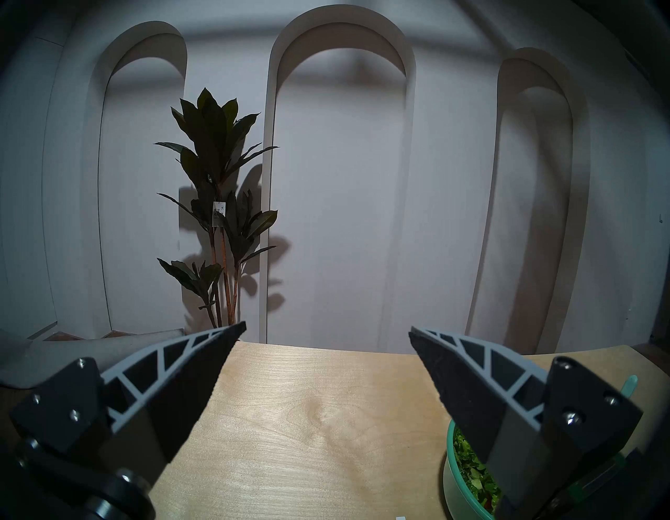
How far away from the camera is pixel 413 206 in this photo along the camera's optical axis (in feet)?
4.606

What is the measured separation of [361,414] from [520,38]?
213.5cm

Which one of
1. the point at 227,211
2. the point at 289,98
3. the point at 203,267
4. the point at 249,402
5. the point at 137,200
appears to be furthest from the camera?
the point at 137,200

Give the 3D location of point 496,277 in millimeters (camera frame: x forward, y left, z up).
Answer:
(1664, -1157, -132)

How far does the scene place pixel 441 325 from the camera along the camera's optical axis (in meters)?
1.542

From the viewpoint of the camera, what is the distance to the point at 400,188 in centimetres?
155.8

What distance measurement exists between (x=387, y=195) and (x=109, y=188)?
192.4 cm

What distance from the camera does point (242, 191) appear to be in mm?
1384

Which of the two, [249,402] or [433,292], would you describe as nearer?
[249,402]

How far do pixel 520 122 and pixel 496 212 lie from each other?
0.635 m

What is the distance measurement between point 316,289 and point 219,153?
39.05 inches

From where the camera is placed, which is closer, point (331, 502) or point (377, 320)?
point (331, 502)

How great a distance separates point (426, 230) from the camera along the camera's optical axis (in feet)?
4.686

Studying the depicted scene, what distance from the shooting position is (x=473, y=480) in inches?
8.45

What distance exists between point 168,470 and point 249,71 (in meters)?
1.639

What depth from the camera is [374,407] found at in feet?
1.283

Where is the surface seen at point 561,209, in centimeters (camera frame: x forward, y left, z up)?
(156.2, -166.0, 34.5)

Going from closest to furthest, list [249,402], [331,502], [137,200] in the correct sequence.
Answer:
1. [331,502]
2. [249,402]
3. [137,200]

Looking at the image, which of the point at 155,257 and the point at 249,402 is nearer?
the point at 249,402

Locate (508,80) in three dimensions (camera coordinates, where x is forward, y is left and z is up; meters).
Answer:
(1.413, -1.195, 1.184)

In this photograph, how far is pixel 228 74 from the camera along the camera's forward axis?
126.1 cm

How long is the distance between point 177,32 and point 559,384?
2085 millimetres

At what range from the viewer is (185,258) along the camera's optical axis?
58.15 inches
